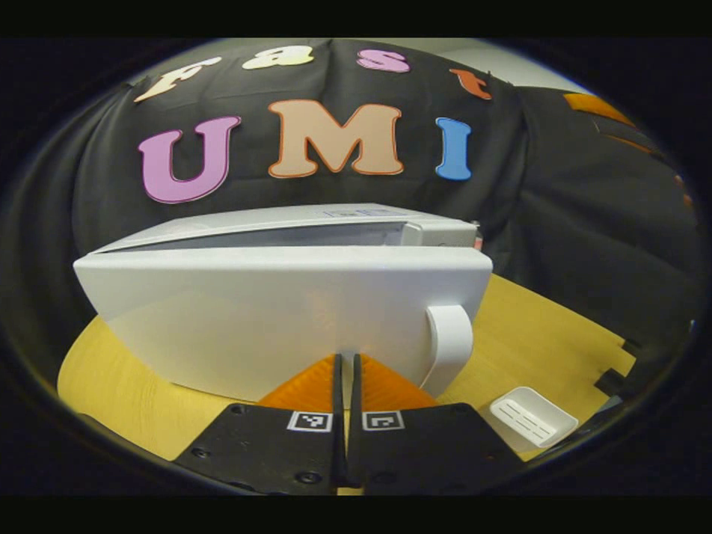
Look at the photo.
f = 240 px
Q: Camera distance of the yellow wooden table at (544,335)?
A) 61.5cm B) 33.4cm
A: B)
Q: Which one is closer to the lens, point (289,127) or point (143,255), in this image?
A) point (289,127) B) point (143,255)
A: B)
Q: Distance of the door handle at (449,345) from the lens?
A) 13.5cm B) 55.4cm C) 27.4cm
A: A)
Q: Farther one, point (521,247) or point (345,200)?
A) point (521,247) B) point (345,200)
A: A)
Q: Depth of point (282,407) from the viewer?
A) 5.8cm B) 11.4cm C) 8.1cm D) 16.0cm
A: C)
Q: Give the depth of point (256,417) relative to the camera.
A) 12.1cm B) 6.6cm
A: B)
Q: Report the depth value at point (440,283).
A) 13.9cm B) 20.1cm
A: A)
Q: From point (289,127), how far is the yellow wooden table at (544,335)?
A) 77.7cm B) 53.7cm
A: A)
